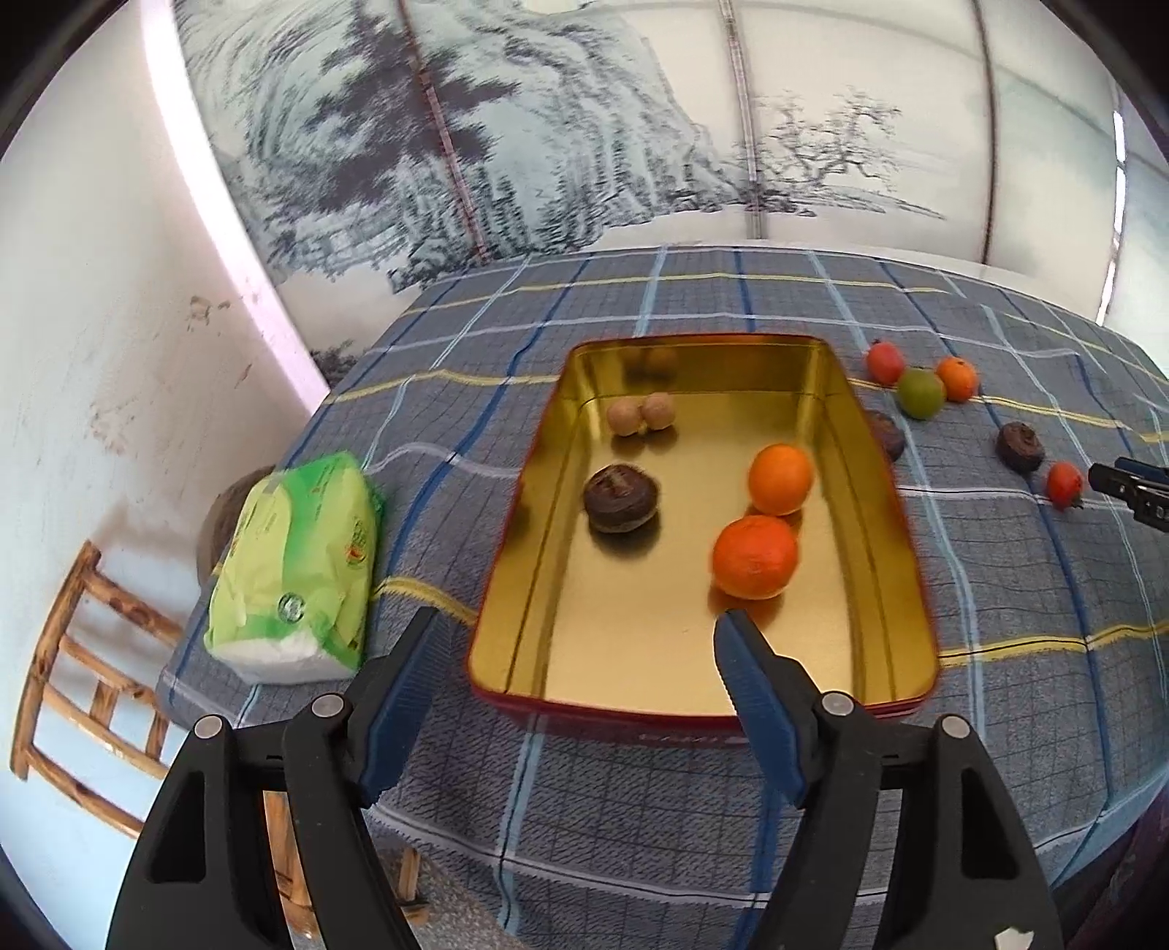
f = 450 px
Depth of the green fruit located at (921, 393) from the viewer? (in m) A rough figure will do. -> 0.24 meters
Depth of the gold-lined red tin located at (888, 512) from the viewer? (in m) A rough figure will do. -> 0.17 meters
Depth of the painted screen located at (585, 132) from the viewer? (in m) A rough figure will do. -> 0.55 meters
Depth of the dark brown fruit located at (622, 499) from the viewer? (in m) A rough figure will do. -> 0.23 meters
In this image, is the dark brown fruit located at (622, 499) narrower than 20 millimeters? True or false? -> False
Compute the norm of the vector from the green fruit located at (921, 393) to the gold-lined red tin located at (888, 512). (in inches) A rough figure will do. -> 5 inches
